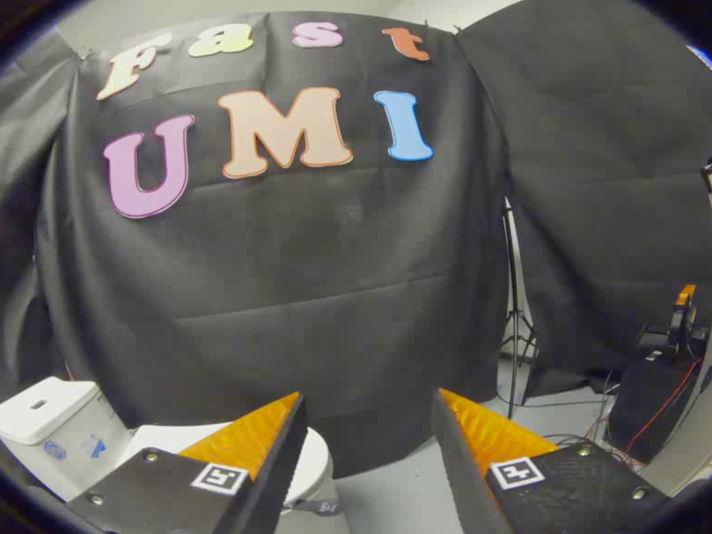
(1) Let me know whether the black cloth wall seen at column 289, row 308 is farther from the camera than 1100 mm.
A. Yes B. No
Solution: B
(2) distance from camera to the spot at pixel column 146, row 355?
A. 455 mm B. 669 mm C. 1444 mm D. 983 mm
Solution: B
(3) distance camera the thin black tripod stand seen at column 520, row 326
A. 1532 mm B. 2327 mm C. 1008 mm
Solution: C
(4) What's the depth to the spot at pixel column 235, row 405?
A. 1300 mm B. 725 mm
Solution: B
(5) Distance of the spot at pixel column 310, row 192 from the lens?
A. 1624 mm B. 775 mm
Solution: B
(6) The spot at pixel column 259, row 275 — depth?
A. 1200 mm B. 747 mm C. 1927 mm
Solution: B
